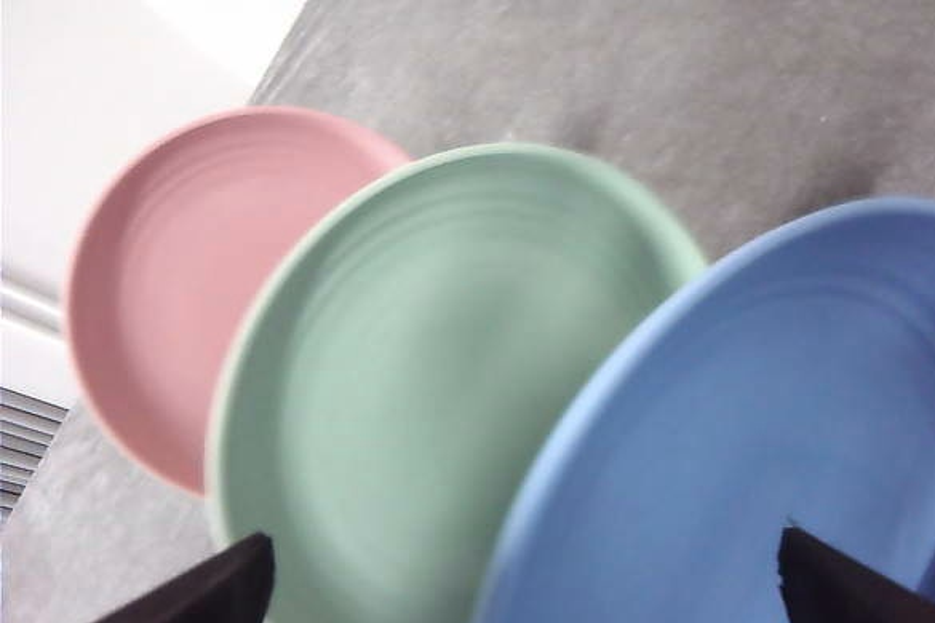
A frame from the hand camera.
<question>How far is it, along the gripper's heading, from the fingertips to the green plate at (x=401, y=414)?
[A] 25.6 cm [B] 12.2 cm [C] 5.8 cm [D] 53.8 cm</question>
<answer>B</answer>
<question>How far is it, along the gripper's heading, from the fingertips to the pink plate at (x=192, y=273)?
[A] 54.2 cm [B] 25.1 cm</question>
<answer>B</answer>
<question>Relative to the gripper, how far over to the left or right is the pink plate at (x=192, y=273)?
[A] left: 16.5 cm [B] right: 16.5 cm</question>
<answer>A</answer>
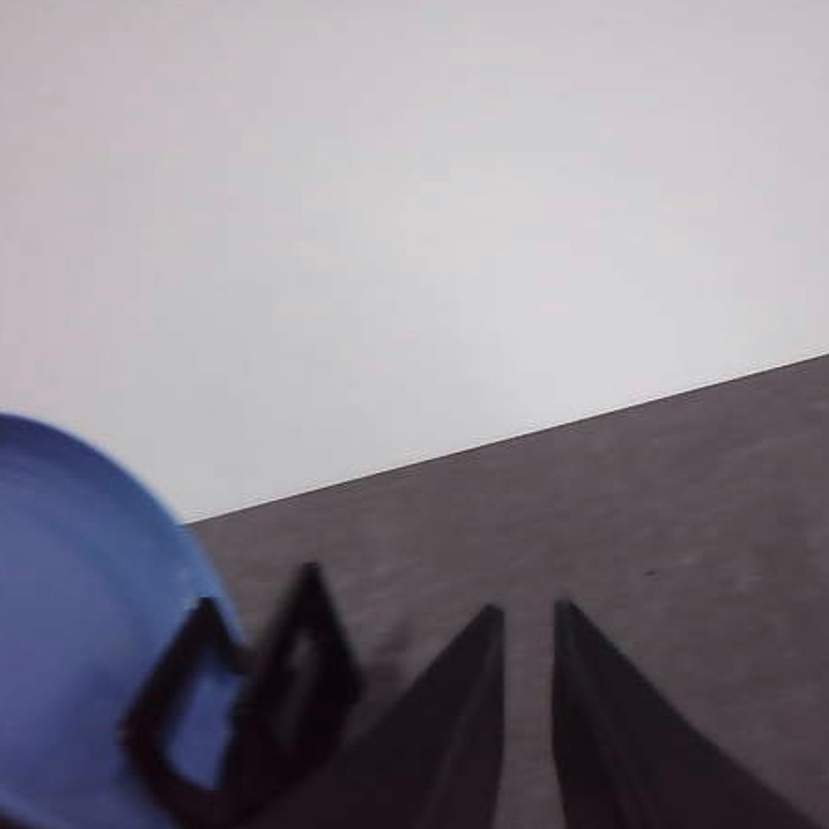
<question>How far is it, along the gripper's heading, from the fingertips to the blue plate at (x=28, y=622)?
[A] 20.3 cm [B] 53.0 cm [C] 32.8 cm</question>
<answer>A</answer>
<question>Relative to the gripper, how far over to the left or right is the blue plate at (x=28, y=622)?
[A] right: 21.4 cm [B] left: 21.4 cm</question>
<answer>B</answer>
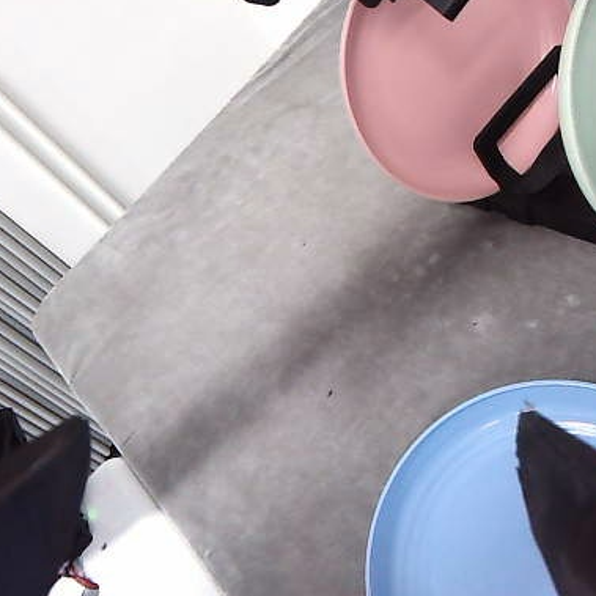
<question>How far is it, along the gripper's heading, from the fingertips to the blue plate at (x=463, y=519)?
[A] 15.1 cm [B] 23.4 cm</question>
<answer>B</answer>
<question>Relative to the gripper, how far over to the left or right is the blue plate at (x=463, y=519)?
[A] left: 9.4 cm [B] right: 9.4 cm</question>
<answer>B</answer>
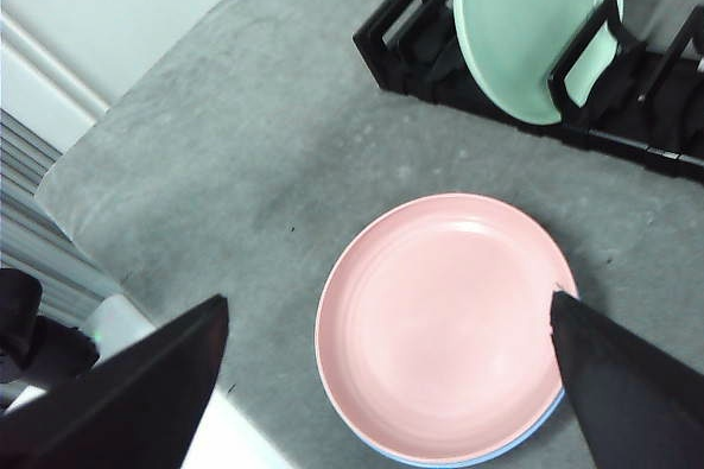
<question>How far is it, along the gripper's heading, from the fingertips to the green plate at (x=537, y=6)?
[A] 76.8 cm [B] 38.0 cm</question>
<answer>B</answer>
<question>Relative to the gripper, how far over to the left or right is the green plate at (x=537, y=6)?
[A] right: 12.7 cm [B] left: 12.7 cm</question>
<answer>A</answer>
